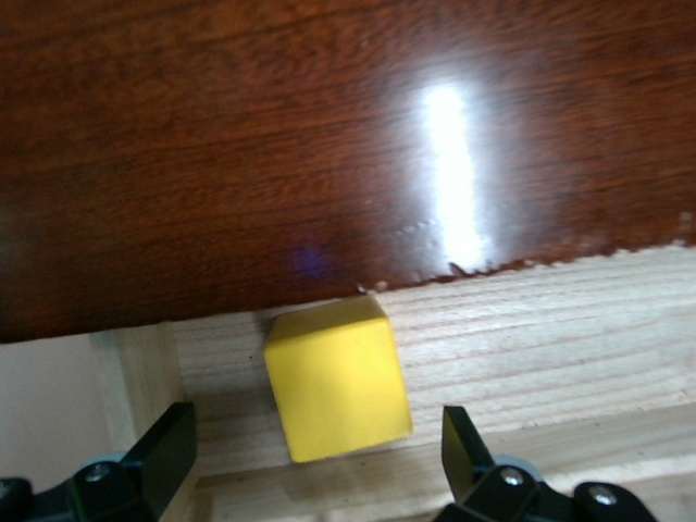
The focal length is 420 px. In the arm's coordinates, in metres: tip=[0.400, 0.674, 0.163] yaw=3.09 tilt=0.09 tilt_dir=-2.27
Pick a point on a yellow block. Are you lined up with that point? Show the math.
Yellow block: at (332, 361)
Spot straight below the gripper: (323, 415)
Gap right in the image ≈ 0.004 m
Gap up in the image ≈ 0.022 m
Image right, in the arm's axes = (cos(yaw), sin(yaw)) = (cos(3.09), sin(3.09)) = (-0.999, 0.052)
Image up, in the arm's axes = (-sin(yaw), cos(yaw)) = (-0.052, -0.999)
Move = gap right · image right + gap up · image up = 0.004 · (-0.999, 0.052) + 0.022 · (-0.052, -0.999) = (-0.005, -0.022) m
New position = tip + move = (0.400, 0.674) + (-0.005, -0.022) = (0.395, 0.652) m
Distance to move = √((-0.005)² + (-0.022)²) = 0.023 m
Lined up (within 0.02 m)? 0.023 ≥ 0.02, so no
